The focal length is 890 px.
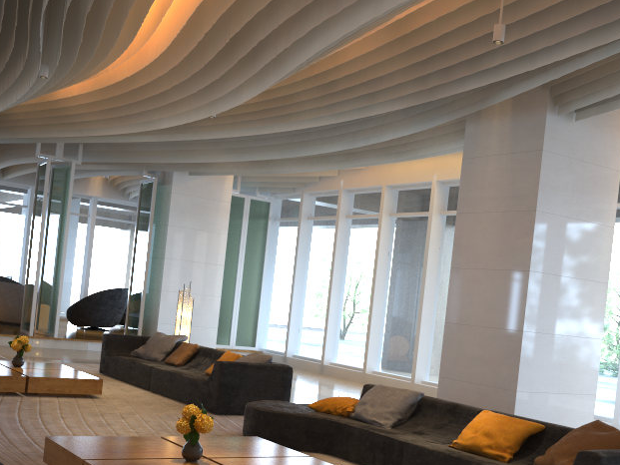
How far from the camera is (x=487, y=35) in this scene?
25.9 ft

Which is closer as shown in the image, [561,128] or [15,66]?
[561,128]

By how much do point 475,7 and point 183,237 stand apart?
10638mm

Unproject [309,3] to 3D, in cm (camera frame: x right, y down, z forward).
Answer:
(0, -180, 726)

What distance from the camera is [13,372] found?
31.7 feet

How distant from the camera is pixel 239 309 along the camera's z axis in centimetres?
1847

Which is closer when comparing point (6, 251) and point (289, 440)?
point (289, 440)

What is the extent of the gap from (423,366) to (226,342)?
17.8 feet

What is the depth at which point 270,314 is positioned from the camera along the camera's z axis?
61.9 feet

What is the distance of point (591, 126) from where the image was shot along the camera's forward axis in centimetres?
944

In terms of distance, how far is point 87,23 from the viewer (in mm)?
10901

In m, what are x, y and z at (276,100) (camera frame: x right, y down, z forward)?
(-0.42, -1.67, 11.56)

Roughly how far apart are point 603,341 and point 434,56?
4792 mm

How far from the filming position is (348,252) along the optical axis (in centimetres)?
1662

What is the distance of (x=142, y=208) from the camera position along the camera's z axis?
18.0 meters

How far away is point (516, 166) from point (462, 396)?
2562mm

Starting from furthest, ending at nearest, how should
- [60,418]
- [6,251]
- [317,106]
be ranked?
[6,251] > [317,106] > [60,418]

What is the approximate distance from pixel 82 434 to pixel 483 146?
5.23 meters

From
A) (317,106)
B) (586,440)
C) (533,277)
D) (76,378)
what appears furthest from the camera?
(317,106)

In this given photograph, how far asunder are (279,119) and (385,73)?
2.70 m

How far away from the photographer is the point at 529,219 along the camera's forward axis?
9.06 metres

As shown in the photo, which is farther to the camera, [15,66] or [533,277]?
[15,66]

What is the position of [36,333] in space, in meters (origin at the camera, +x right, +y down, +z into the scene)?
(-5.11, 1.92, 16.97)
